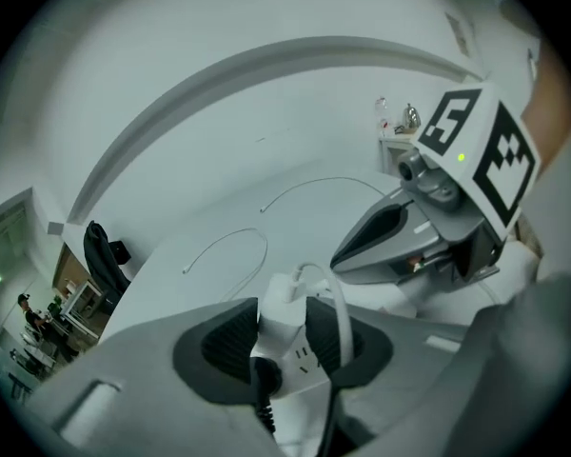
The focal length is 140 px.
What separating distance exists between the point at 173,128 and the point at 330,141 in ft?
3.532

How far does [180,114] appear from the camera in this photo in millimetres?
666

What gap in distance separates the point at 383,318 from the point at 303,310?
5.2 cm

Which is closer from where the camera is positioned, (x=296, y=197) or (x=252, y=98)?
(x=296, y=197)

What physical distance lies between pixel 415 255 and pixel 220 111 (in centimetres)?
110.2

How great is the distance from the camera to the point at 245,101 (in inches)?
27.59

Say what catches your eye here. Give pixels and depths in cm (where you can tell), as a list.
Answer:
- white lead (339, 299)
- black plug (264, 375)
- white charger (280, 296): 9.6 cm

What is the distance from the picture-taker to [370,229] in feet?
0.461

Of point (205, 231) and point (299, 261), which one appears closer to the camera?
point (299, 261)

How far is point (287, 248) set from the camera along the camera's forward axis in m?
0.275

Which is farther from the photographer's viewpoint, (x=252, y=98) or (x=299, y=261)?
(x=252, y=98)

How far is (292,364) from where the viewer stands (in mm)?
110

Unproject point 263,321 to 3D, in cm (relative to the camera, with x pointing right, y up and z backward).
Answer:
(-1.6, -6.5, -9.0)

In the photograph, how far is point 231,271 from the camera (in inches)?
10.73

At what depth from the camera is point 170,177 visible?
2.824 ft

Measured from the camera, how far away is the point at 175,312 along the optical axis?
218mm

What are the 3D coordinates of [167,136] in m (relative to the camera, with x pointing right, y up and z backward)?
(-0.803, 0.637, -0.719)

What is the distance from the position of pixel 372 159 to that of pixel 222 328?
1288 millimetres
